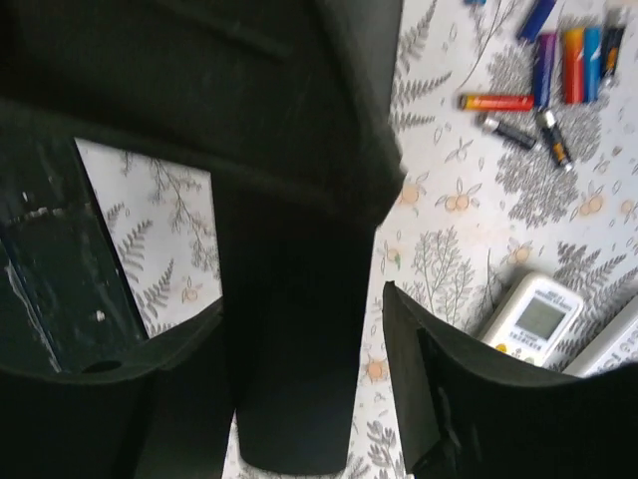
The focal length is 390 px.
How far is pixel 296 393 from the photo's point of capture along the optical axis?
0.118m

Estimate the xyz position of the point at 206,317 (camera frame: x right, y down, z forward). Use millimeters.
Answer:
(-31, 20, 107)

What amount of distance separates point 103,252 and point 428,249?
0.219 m

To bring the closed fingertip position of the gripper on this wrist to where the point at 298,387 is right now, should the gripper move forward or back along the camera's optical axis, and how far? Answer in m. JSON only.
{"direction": "back", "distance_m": 0.033}

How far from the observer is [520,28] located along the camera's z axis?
23.5 centimetres

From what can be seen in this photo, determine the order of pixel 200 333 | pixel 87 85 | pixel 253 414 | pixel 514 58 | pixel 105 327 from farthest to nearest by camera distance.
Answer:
pixel 105 327 > pixel 514 58 > pixel 253 414 > pixel 200 333 > pixel 87 85

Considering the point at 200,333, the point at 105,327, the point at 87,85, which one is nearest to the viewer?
the point at 87,85

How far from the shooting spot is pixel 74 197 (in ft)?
0.810

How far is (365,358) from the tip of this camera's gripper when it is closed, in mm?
158

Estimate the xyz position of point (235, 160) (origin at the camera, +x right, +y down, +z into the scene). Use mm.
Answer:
(-15, -15, 72)

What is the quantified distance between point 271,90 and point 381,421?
0.296 metres

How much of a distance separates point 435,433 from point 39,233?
0.272 m

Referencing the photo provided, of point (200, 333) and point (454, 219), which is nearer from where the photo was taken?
point (200, 333)

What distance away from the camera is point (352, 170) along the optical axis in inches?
2.95

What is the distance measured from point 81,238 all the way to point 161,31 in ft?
0.770

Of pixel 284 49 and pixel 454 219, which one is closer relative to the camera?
pixel 284 49

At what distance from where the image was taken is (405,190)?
0.844ft

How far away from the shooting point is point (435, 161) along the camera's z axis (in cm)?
25.4

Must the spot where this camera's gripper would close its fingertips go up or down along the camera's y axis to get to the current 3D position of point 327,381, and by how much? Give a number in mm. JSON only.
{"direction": "down", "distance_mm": 22}

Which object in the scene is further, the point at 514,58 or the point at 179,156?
the point at 514,58

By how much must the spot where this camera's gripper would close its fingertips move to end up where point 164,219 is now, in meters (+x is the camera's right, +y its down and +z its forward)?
(-0.098, -0.035, 0.103)

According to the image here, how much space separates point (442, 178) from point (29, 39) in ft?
0.766

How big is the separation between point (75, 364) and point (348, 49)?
30.1 centimetres

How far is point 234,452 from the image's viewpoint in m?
0.306

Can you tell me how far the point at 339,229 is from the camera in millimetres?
90

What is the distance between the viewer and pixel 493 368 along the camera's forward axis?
73 millimetres

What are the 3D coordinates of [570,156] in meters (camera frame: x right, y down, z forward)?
(0.163, -0.057, 0.251)
